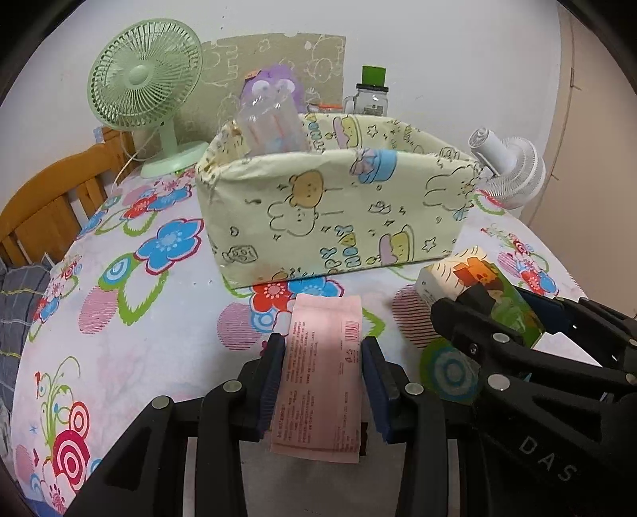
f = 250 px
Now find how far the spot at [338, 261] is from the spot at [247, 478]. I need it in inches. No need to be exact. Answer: approximately 6 in
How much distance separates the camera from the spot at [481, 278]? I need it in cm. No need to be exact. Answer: approximately 11 cm
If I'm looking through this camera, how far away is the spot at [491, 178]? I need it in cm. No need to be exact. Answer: approximately 61 cm
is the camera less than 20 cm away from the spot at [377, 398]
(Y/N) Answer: Y
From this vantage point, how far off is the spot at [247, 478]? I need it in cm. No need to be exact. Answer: approximately 9 cm
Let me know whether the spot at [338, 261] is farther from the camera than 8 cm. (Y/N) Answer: Y
